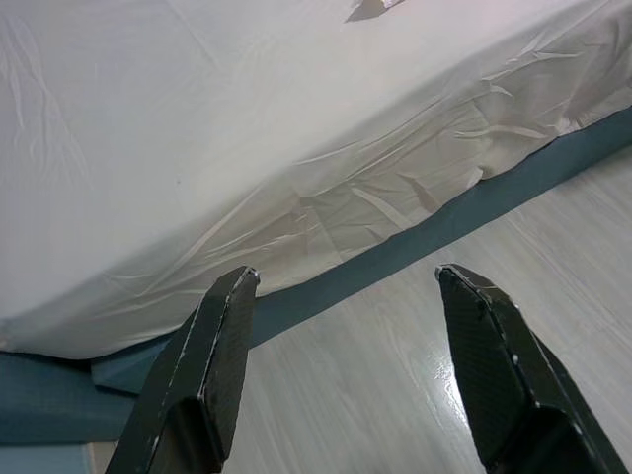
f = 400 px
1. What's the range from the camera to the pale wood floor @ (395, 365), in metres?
0.764 m
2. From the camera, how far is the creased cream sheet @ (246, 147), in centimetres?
50.2 cm
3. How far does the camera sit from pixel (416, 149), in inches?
20.6 in
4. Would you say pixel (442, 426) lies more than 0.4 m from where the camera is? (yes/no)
yes
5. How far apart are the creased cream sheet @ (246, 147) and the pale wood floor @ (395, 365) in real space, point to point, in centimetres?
49.7 cm
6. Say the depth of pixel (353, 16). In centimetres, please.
56.1 cm
